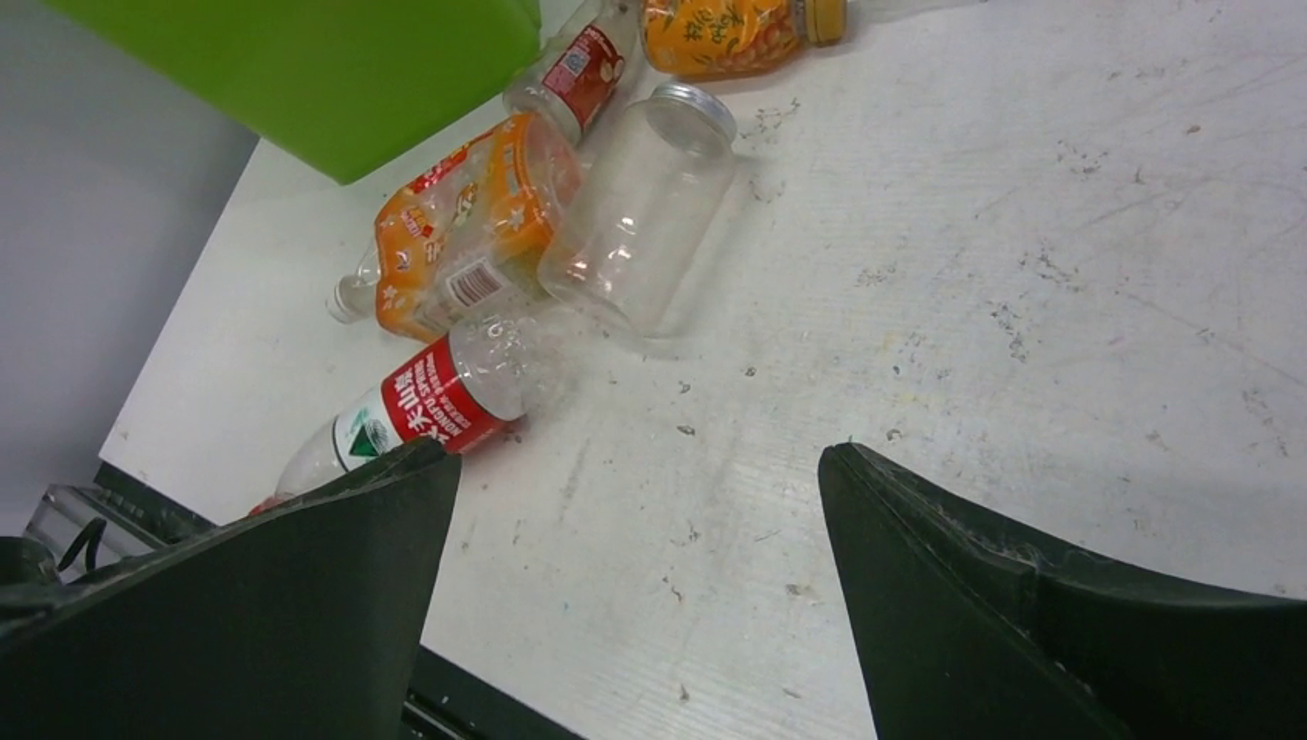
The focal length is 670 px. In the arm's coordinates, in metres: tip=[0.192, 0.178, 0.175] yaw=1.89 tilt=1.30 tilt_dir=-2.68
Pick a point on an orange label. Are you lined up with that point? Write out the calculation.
Orange label: at (709, 37)
Going straight down, the gripper lands at: (830, 546)
Offset right in the image ≈ -0.029 m
Offset up in the image ≈ 0.285 m
Image right, in the arm's axes = (cos(yaw), sin(yaw)) = (cos(1.89), sin(1.89)) = (-0.314, 0.949)
Image up, in the arm's axes = (-sin(yaw), cos(yaw)) = (-0.949, -0.314)
Move = offset right × image right + offset up × image up = -0.029 × (-0.314, 0.949) + 0.285 × (-0.949, -0.314) = (-0.261, -0.117) m
Goal = tip + move = (0.192, 0.178) + (-0.261, -0.117) = (-0.069, 0.061) m
Distance to move = √((-0.261)² + (-0.117)²) = 0.286 m
Lined up (within 0.02 m)? 0.286 ≥ 0.02, so no
